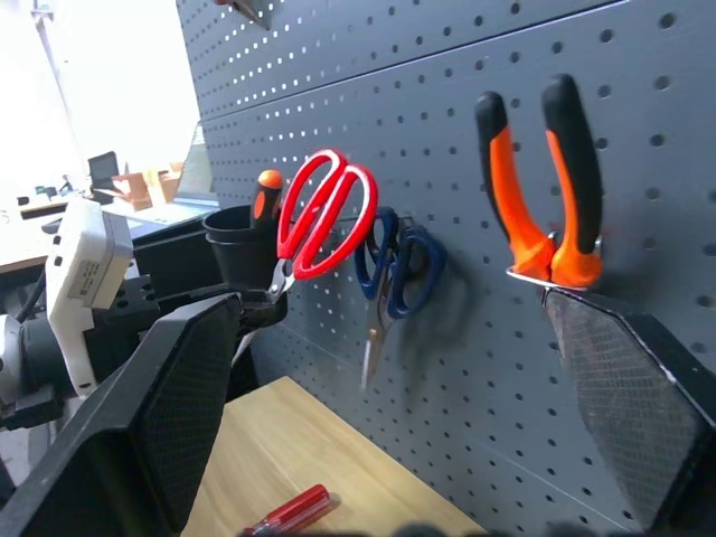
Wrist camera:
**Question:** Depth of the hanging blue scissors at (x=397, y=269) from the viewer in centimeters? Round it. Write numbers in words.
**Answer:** thirty-three centimetres

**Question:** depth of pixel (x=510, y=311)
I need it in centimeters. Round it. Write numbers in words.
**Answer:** twenty-eight centimetres

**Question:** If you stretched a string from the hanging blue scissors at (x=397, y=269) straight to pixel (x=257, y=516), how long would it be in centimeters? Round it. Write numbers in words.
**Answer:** twenty-nine centimetres

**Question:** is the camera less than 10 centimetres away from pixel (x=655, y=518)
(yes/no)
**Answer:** yes

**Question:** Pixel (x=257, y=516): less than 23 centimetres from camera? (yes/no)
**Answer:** no

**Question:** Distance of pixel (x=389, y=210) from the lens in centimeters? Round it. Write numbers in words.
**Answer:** thirty-four centimetres

